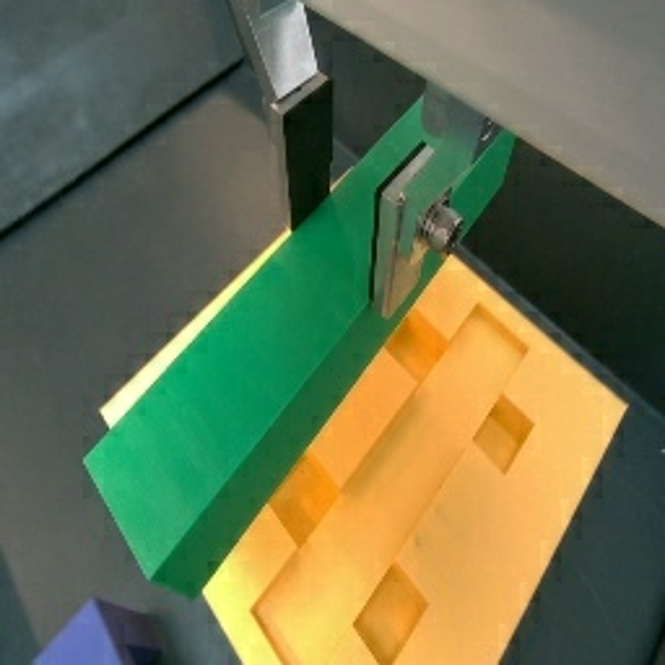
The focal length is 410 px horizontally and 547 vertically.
Operator: Depth check: which is nearer the camera, the bar at <261, 364> or the yellow-orange board at <481, 494>?
A) the yellow-orange board
B) the bar
Robot: B
Operator: How far off is pixel <492, 637> from whoever took this picture?
A) 0.20 m
B) 0.36 m
Robot: A
Operator: In the actual world, the bar at <261, 364> is how far from the yellow-orange board at <481, 494>?
A) 0.32 m
B) 0.16 m
Robot: B
Operator: What's the camera depth reading for pixel <424, 177>?
A) 0.05 m
B) 0.51 m
C) 0.23 m
D) 0.11 m
Robot: D
Operator: For this image, determine the depth of pixel <487, 281>.
A) 0.70 m
B) 0.35 m
Robot: B
Operator: Distance of pixel <432, 580> from camera < 0.08 m?
A) No
B) Yes
Robot: A
Operator: How far does pixel <523, 367> lie from the point of view of this shot?
A) 0.17 m
B) 0.26 m
Robot: B
